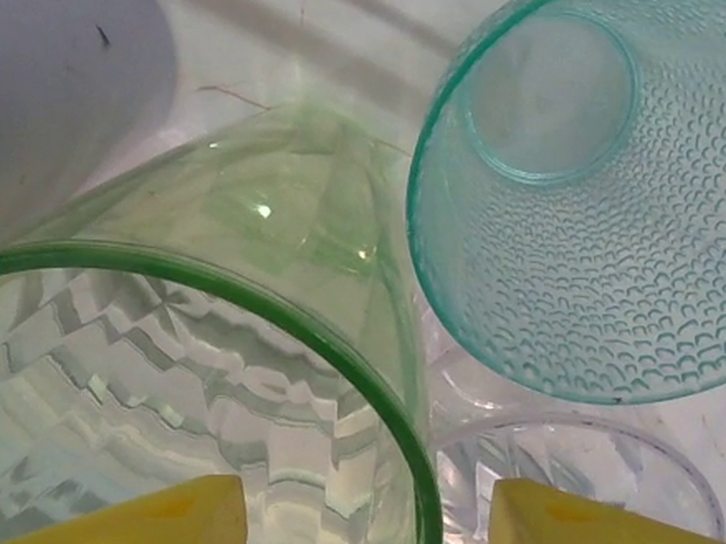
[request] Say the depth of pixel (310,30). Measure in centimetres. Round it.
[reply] 19
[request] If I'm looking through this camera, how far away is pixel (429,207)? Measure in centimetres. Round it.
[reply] 11
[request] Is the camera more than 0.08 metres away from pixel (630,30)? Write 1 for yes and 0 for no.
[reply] 1
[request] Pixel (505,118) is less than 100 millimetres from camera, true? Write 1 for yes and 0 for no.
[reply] 0
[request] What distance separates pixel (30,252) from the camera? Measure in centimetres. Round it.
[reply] 7
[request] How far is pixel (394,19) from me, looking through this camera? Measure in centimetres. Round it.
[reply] 19
